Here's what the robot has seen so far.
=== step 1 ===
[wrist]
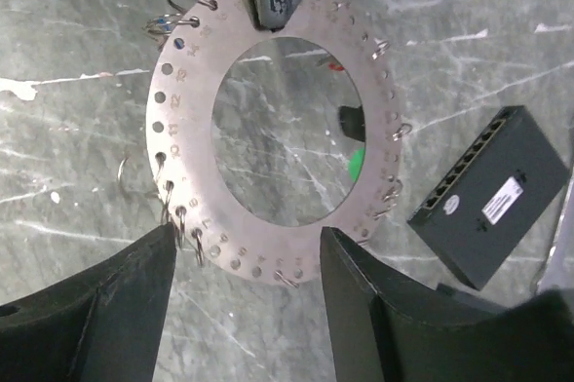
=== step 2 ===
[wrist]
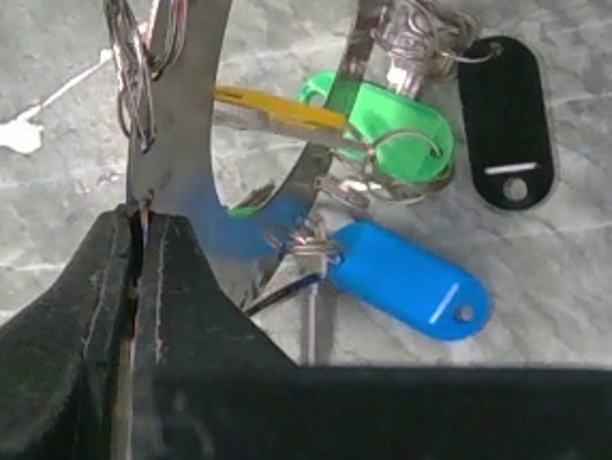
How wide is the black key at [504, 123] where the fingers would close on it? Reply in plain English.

About 2.2 cm.

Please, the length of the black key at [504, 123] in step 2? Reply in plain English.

Looks like 4.9 cm.

